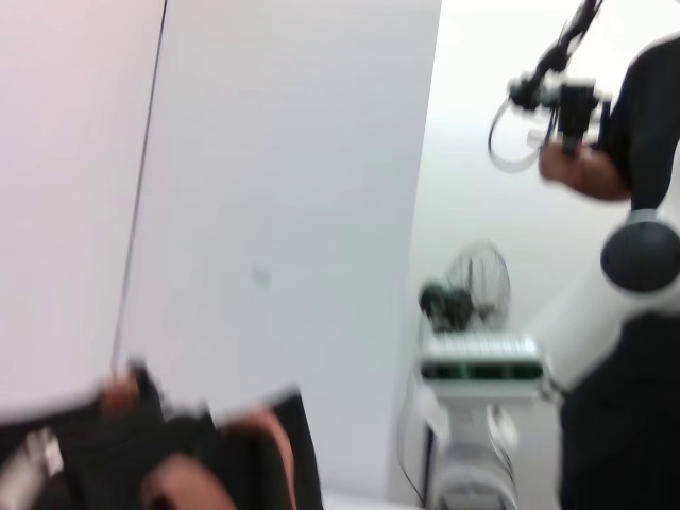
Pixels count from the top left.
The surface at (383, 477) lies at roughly 88.5 centimeters from the camera.
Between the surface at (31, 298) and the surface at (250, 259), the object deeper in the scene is the surface at (250, 259).
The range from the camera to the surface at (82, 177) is 82.7 centimeters.
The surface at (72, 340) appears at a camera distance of 84.2 centimeters.
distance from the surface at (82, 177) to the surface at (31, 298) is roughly 16.6 centimeters
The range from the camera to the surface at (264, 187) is 91.9 centimeters.
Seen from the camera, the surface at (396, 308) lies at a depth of 88.9 centimeters.
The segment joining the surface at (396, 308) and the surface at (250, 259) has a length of 21.9 centimeters.
